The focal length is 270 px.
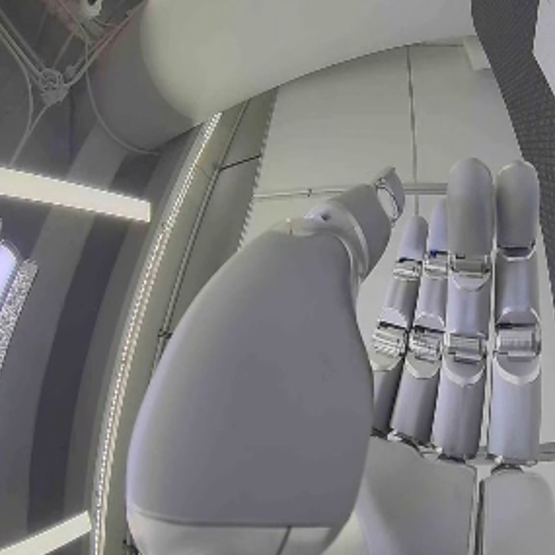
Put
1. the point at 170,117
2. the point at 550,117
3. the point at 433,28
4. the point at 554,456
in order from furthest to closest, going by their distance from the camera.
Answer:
the point at 170,117 → the point at 433,28 → the point at 554,456 → the point at 550,117

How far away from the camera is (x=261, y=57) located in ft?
4.173

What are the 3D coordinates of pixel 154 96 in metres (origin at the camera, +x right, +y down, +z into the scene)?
(-0.848, -0.933, 1.537)

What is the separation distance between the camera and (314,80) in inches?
58.41

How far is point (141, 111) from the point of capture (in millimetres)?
1651

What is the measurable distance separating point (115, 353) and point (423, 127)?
200.0 centimetres

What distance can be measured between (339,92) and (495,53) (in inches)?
43.85

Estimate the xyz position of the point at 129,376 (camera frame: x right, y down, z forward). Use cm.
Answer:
(-100.4, 51.0, 161.2)

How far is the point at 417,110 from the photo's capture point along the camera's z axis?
1.086 meters

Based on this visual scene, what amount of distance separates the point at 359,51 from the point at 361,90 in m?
0.188

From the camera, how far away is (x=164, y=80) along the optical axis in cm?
143.2

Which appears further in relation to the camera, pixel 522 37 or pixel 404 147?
pixel 404 147

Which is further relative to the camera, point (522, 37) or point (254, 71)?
point (254, 71)

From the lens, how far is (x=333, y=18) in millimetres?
1014

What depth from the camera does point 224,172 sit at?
221.8 cm

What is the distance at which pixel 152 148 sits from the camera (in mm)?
2012

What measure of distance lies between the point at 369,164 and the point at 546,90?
96.7 centimetres

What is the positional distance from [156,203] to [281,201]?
1.042 m

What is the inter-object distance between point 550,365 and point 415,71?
1.358 meters

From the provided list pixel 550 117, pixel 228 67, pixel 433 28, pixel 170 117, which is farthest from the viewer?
pixel 170 117

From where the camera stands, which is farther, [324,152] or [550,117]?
[324,152]

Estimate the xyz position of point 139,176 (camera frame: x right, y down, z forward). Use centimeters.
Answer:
(-119.1, -66.9, 207.2)

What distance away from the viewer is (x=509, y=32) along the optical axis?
25.4cm
